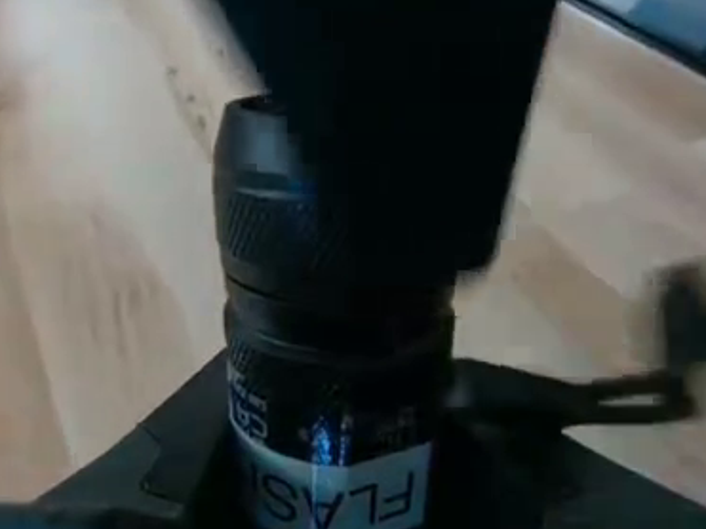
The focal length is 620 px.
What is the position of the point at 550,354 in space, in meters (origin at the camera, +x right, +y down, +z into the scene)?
(0.060, 0.028, 0.200)

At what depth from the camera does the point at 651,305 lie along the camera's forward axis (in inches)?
8.55

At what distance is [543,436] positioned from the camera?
76 mm

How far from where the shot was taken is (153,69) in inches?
11.66

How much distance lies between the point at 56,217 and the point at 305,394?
0.19m

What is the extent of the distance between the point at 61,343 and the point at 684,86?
299 millimetres

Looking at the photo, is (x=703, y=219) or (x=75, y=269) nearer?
(x=75, y=269)

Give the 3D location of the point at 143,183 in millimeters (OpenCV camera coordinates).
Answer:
(-84, -32, 237)

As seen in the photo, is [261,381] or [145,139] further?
[145,139]

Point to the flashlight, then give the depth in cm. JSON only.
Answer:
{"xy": [335, 318], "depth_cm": 6.7}

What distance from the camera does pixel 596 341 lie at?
0.20 meters

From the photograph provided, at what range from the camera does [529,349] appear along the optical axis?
200 mm

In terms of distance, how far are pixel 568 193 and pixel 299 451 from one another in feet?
0.69

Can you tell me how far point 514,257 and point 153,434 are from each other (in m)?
0.18

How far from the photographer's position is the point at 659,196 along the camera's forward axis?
0.842ft

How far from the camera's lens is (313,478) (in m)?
0.07

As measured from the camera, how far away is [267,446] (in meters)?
0.07

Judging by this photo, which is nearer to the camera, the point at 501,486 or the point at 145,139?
the point at 501,486
